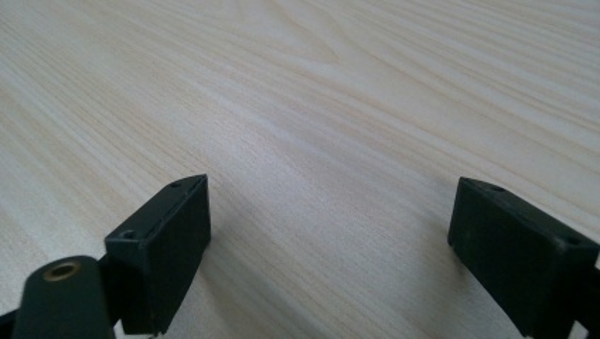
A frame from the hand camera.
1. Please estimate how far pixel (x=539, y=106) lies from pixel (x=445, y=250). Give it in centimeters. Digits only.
8
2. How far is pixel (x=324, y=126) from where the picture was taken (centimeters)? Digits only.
13
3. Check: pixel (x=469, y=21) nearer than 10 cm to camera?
no
